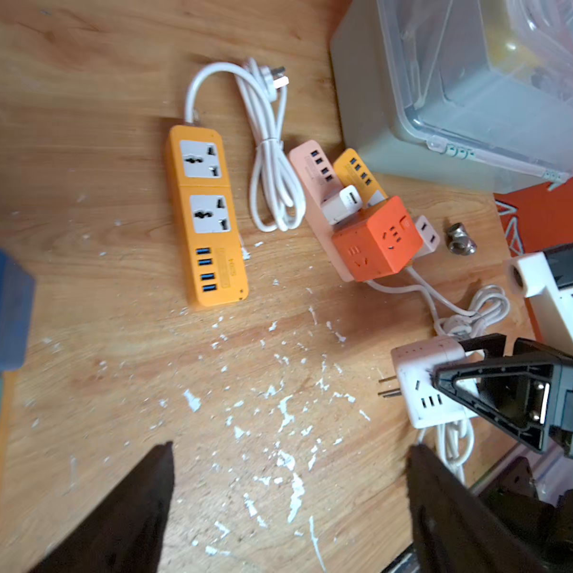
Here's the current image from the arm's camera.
<question>find the forward offset of the power strip at <196, 168> from the fingertips along the gripper's pointing direction
[cm] Round it. Say it as you would aloud.</question>
<answer>Twenty-four centimetres.</answer>
<question>am I lined up on the power strip at <196, 168> to within 4 centimetres
Answer yes or no.</question>
<answer>No.</answer>
